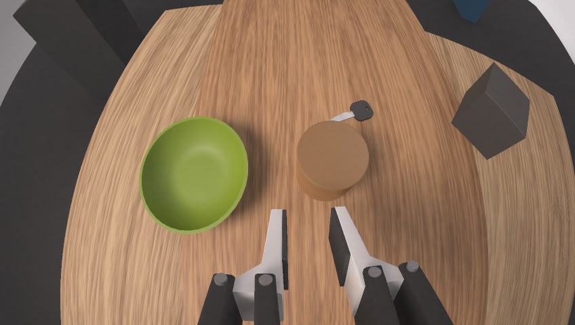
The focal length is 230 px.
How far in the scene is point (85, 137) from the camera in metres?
1.04

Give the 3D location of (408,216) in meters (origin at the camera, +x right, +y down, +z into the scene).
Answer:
(0.113, 0.050, 0.191)

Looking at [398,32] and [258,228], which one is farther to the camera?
[398,32]

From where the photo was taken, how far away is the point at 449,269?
6.73 inches

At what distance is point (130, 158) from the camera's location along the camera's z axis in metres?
0.22

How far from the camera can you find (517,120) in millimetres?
146

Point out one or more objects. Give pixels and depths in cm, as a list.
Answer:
- key [356,112]: 22.3 cm
- bowl [193,175]: 20.6 cm
- cylinder [330,160]: 15.7 cm
- box [493,113]: 16.2 cm

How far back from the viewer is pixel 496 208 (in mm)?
186

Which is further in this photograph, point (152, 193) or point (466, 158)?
point (466, 158)

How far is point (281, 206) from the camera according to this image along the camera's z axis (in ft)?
0.65

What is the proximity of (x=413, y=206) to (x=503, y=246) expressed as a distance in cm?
14.5

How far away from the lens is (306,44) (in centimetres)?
26.1

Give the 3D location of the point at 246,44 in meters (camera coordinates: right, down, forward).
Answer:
(-0.052, -0.151, 0.264)

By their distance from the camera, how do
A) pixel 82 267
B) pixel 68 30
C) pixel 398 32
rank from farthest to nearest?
pixel 68 30
pixel 398 32
pixel 82 267

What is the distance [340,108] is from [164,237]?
0.715 ft

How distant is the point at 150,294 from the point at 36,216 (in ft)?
5.80

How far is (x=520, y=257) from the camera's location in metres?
0.16

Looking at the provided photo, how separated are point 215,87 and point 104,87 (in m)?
1.31
